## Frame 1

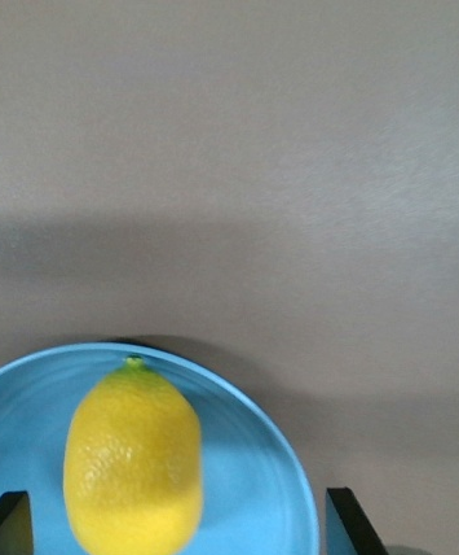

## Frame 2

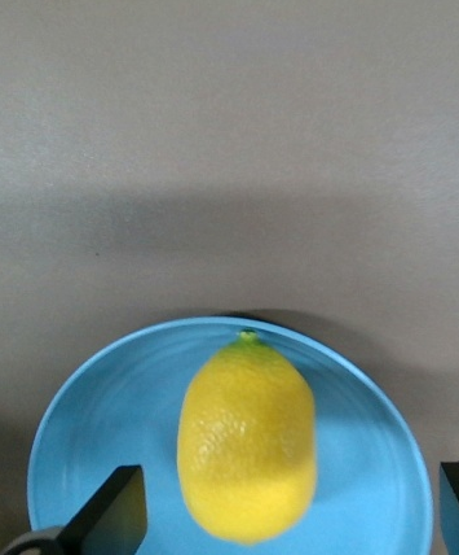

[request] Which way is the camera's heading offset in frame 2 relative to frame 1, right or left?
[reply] left
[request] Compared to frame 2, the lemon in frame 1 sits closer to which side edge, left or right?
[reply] left
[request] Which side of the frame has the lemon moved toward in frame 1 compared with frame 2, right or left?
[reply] left
